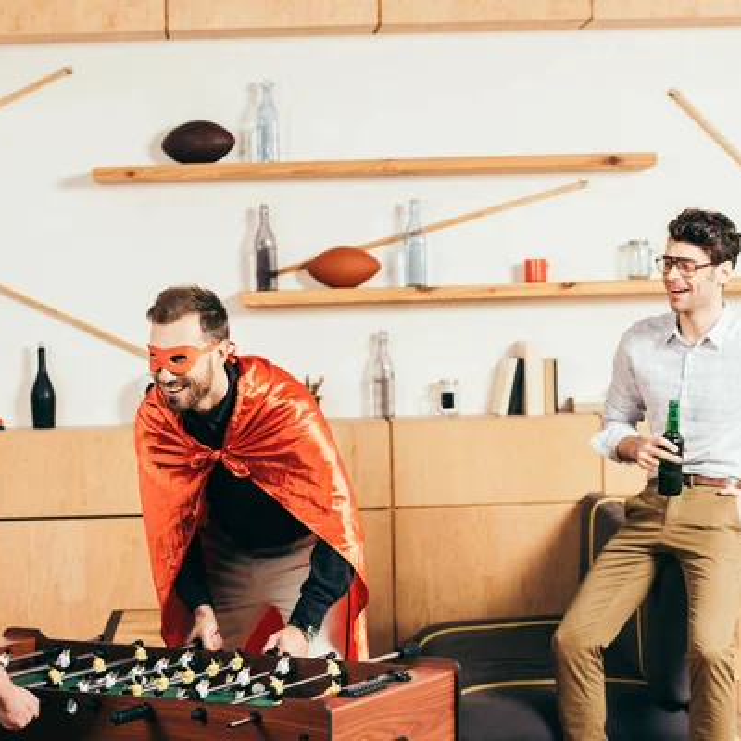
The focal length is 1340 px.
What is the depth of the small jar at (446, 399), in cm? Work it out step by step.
Opposite edges: (447, 378), (449, 415)
Actual span ~ 13.7 cm
Span in the image = sqrt((449 - 447)**2 + (415 - 378)**2) = 37 px
Distance from the camera = focal length * actual span / span in the image = 1340 * 13.7 / 37 = 496.2 cm
